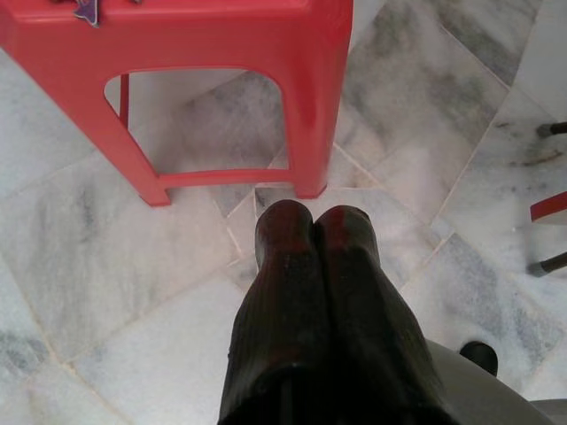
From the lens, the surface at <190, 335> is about 630 millimetres away.
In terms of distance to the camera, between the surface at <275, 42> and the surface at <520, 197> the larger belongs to the surface at <520, 197>.
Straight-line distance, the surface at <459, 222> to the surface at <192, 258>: 499 millimetres.
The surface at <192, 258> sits 650 millimetres from the camera.
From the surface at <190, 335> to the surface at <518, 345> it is 584 millimetres.
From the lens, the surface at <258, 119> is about 693 millimetres away.
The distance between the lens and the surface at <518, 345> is 640 millimetres.
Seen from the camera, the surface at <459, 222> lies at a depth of 675 millimetres.
